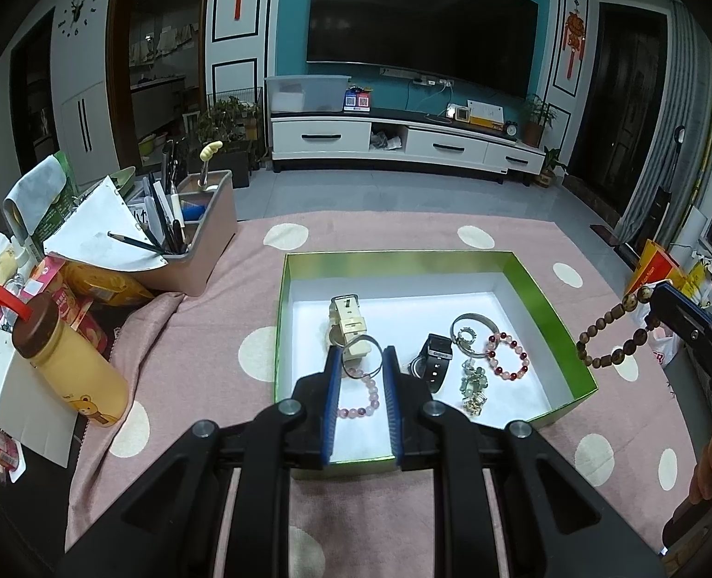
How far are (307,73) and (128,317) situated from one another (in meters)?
1.895

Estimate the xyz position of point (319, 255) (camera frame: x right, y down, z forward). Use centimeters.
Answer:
(-3.7, -3.5, 28.8)

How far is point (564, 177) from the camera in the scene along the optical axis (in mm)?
2165

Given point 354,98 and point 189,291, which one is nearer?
point 189,291

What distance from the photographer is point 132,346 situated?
0.795ft

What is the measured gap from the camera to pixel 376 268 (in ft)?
1.018

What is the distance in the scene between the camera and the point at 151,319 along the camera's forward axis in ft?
0.877

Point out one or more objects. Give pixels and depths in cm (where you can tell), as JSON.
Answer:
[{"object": "yellow bear bottle", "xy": [69, 358]}, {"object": "silver bangle", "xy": [471, 327]}, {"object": "green box", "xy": [532, 288], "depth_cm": 28.3}, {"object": "black watch", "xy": [435, 358], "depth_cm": 21.8}, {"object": "red bead bracelet", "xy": [506, 356]}, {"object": "pink bead bracelet", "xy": [361, 396]}]

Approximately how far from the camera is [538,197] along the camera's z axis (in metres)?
1.827

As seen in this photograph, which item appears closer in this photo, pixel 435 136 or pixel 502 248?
pixel 502 248

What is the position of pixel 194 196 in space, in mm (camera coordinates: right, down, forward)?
(-230, -130, 341)

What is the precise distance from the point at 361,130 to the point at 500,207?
3.267ft

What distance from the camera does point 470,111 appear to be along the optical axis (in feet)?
5.581

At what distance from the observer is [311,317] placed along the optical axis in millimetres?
317

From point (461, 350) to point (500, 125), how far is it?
2.229 metres

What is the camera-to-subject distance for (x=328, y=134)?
4.987ft

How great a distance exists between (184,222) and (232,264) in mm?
94

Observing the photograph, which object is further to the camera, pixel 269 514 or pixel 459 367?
pixel 459 367
